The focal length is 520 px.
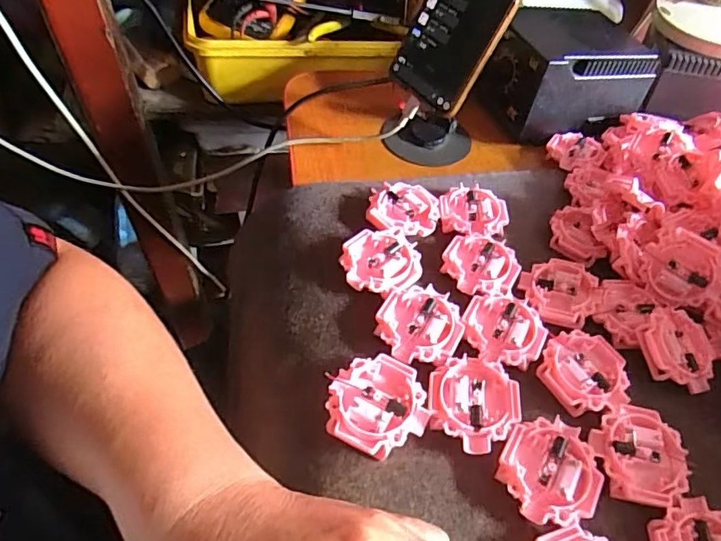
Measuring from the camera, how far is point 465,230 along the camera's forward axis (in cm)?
37.6

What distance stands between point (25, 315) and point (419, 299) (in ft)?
0.710

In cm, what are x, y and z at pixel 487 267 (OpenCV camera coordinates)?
(9.0, -0.3, 35.3)

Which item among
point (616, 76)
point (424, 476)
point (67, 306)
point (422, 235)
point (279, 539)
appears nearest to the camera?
point (279, 539)

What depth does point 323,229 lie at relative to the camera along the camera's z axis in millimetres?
384

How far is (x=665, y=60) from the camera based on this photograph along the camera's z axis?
461 mm

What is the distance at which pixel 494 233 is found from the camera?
38.0cm

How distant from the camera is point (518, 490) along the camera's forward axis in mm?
266

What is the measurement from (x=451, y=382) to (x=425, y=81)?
24.2 cm

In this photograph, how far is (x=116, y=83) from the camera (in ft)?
1.718

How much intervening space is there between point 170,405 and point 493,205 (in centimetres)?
25.5

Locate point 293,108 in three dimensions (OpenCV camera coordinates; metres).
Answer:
(-0.059, -0.149, 0.477)

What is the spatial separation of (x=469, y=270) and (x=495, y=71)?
22.7 cm

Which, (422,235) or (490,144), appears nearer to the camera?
(422,235)

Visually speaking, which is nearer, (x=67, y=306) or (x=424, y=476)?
(x=424, y=476)

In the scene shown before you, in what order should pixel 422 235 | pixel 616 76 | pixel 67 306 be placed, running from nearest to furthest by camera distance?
pixel 67 306 < pixel 422 235 < pixel 616 76

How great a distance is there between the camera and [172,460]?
9.80 inches

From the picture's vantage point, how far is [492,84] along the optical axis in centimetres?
47.8

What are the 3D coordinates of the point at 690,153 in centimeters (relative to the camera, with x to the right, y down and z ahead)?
(26.9, -9.5, 38.0)

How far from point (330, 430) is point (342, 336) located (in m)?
0.064

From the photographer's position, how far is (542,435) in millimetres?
281

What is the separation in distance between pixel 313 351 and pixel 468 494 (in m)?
0.120

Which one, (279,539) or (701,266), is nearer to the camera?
(279,539)
